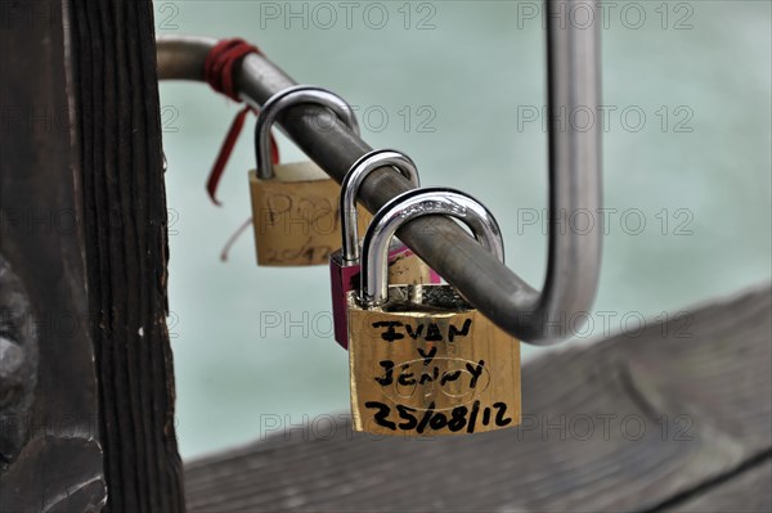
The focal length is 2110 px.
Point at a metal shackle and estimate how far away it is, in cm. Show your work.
Location: (409, 212)
Edge pixels: (362, 260), (481, 203)
Span in pixels = sqrt((481 - 362)**2 + (260 - 203)**2) = 132 px
Physical span ~ 3.1 cm
Distance from the camera = focal length * physical span / span in pixels = 2110 * 3.1 / 132 = 49.6 cm
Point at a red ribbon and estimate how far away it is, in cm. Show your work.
Location: (227, 86)
Edge pixels: (219, 203), (229, 39)
Span in pixels = sqrt((229 - 219)**2 + (203 - 39)**2) = 164 px
Physical span ~ 4.9 cm
Distance from the camera = focal length * physical span / span in pixels = 2110 * 4.9 / 164 = 63.0 cm
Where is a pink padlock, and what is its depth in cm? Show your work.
Location: (350, 239)
Edge pixels: (348, 347), (384, 149)
Span in pixels = sqrt((384 - 348)**2 + (347 - 149)**2) = 201 px
Physical span ~ 5.3 cm
Distance from the camera = focal length * physical span / span in pixels = 2110 * 5.3 / 201 = 55.6 cm
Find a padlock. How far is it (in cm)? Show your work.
Location: (427, 337)
Edge pixels: (412, 190), (438, 432)
Span in pixels = sqrt((438 - 412)**2 + (432 - 190)**2) = 243 px
Physical span ~ 5.9 cm
Distance from the camera = focal length * physical span / span in pixels = 2110 * 5.9 / 243 = 51.2 cm
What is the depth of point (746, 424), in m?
0.785
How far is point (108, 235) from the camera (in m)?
0.514
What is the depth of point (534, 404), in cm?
81.6
